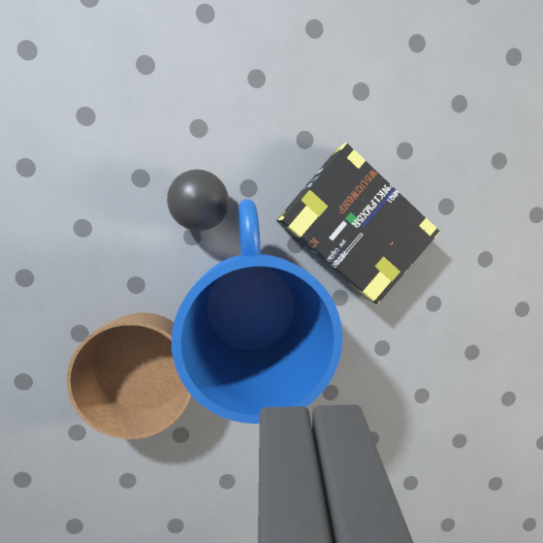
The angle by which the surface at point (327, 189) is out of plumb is 90°.
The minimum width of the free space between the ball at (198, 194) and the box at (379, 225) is 0.03 m.
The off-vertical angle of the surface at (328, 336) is 1°.
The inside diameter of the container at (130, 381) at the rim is 0.07 m.
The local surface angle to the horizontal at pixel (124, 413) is 85°.
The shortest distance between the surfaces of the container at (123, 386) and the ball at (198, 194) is 0.06 m.
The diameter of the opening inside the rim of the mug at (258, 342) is 0.08 m.
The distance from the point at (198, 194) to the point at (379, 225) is 0.12 m.
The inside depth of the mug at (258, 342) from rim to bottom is 0.08 m.
